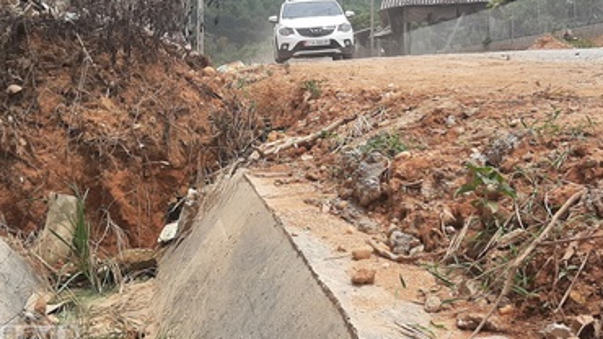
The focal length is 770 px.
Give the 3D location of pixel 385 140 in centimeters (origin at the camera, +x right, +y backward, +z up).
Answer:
(51, -478, 18)

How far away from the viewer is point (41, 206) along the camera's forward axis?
6.61 m

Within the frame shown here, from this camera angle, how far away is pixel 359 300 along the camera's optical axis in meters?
2.93

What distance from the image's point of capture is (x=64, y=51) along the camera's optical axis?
7.30 metres

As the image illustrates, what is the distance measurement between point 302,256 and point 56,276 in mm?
3124

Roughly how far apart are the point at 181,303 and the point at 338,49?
38.2ft

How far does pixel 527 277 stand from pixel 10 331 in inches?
125

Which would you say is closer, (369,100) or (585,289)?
(585,289)

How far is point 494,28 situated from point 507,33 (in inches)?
34.1

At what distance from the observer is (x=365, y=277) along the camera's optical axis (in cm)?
310

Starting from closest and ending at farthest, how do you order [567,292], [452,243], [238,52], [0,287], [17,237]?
1. [567,292]
2. [452,243]
3. [0,287]
4. [17,237]
5. [238,52]

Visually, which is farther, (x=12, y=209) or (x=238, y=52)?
(x=238, y=52)

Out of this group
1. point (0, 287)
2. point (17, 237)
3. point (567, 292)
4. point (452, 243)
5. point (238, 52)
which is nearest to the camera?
point (567, 292)

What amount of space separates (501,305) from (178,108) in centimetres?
497

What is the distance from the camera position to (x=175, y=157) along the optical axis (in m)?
7.08

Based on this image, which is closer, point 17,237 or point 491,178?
point 491,178

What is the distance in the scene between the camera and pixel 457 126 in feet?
15.7

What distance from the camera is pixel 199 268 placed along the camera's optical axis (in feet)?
16.7

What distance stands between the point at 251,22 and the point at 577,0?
1633 cm

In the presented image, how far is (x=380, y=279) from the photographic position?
319 cm

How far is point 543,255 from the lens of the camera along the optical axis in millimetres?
2939

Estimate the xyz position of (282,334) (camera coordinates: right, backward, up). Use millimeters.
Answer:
(-79, -3179, -673)

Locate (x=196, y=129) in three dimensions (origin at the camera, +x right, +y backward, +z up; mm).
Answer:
(-999, -7282, 379)
